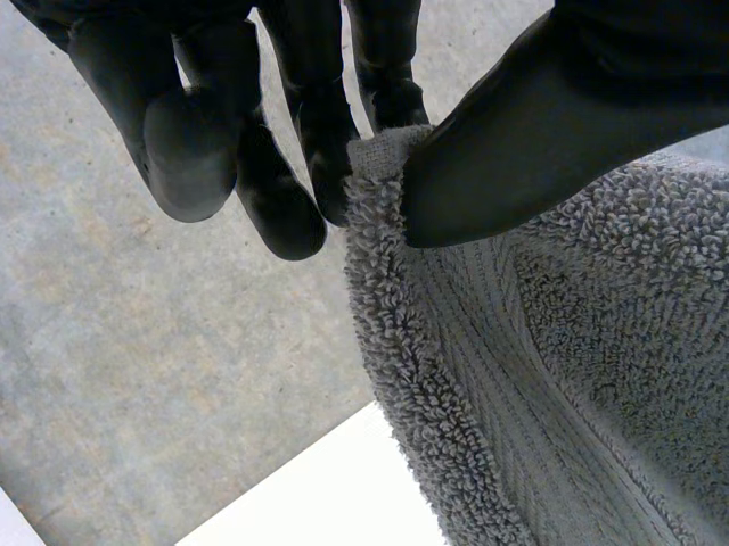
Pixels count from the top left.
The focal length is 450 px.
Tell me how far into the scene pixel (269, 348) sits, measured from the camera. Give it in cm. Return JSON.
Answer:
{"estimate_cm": 68.7}
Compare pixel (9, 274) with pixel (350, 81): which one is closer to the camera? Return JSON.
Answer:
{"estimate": "pixel (9, 274)"}
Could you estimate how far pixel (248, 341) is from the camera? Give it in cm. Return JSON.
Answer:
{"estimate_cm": 68.0}
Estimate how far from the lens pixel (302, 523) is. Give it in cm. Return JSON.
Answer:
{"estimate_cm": 55.8}
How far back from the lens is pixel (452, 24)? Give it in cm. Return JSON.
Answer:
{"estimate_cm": 80.1}
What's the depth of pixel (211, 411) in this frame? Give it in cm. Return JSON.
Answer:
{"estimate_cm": 66.1}
